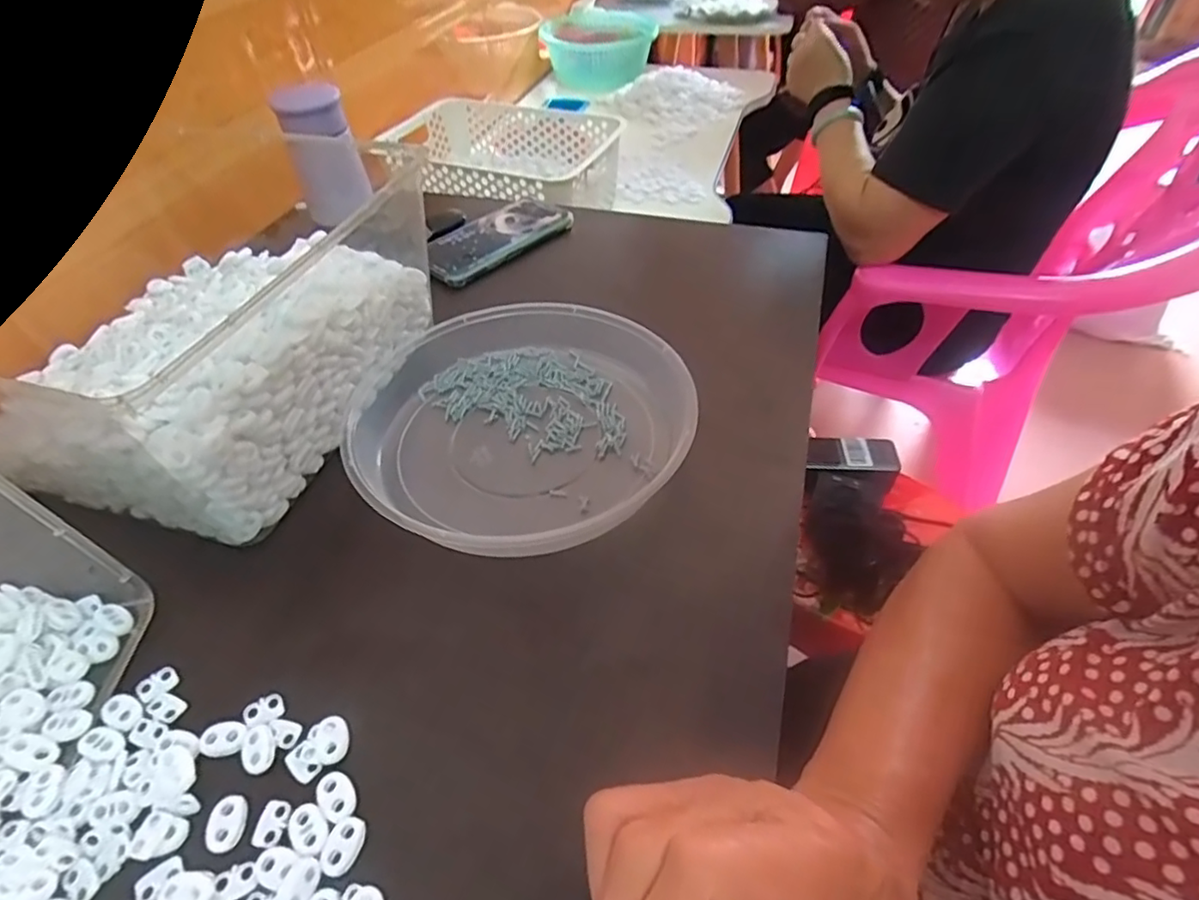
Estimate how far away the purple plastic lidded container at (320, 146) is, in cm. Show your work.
Edges: (287, 85), (338, 225)
Physical span: about 16.0 cm
Span in pixels = sqrt((338 - 287)^2 + (225 - 85)^2) = 149 px
Focal length: about 620 px
Distance = focal length * physical span / span in pixels = 620 * 16.0 / 149 = 66.6 cm
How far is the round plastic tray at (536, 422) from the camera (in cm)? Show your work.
Edges: (344, 426), (697, 426)
Physical span: about 25.4 cm
Span in pixels = 697 - 344 = 353 px
Distance = focal length * physical span / span in pixels = 620 * 25.4 / 353 = 44.6 cm
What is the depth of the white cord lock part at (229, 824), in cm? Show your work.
Edges: (233, 795), (219, 853)
Physical span: about 2.7 cm
Span in pixels = sqrt((233 - 219)^2 + (853 - 795)^2) = 60 px
Distance = focal length * physical span / span in pixels = 620 * 2.7 / 60 = 27.9 cm
